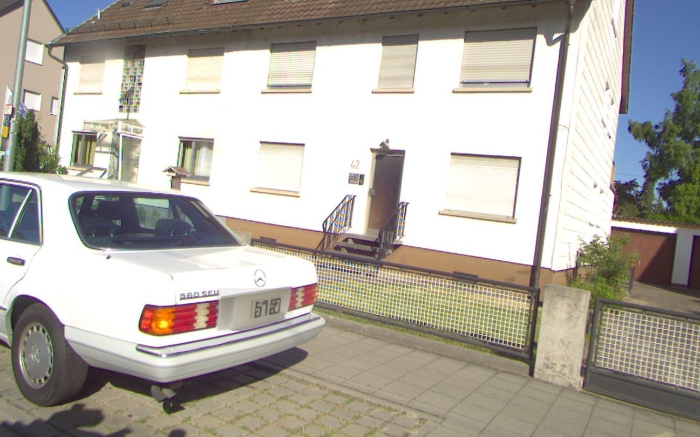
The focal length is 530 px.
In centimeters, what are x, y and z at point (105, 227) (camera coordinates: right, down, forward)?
(-166, 5, 355)

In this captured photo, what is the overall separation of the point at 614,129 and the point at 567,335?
14.4 m

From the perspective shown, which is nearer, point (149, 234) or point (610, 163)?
point (149, 234)

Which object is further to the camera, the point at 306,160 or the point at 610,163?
the point at 610,163

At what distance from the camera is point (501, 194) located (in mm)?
11545

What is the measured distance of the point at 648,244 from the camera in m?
23.0

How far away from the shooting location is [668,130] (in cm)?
3645

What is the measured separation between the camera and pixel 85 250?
338 centimetres

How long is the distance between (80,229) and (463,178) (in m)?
9.62

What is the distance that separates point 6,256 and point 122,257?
97 centimetres

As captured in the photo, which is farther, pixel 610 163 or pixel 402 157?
pixel 610 163

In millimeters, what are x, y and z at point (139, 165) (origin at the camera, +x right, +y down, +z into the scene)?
(-6905, -1687, 17232)

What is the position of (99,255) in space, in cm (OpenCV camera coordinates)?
(-159, 23, 334)

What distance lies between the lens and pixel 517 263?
11.3 m

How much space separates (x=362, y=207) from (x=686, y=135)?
34523 millimetres

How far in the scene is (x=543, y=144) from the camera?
1110 cm

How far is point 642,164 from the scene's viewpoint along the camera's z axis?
38.6m

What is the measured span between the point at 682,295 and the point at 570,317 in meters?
17.1

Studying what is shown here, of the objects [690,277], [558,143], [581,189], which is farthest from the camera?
[690,277]

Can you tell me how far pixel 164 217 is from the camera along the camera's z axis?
3.99 meters

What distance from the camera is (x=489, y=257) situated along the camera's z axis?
11.6 m

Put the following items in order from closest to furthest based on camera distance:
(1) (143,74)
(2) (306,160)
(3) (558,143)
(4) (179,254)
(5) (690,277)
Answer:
(4) (179,254), (3) (558,143), (2) (306,160), (1) (143,74), (5) (690,277)

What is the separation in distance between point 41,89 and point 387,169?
2548 centimetres
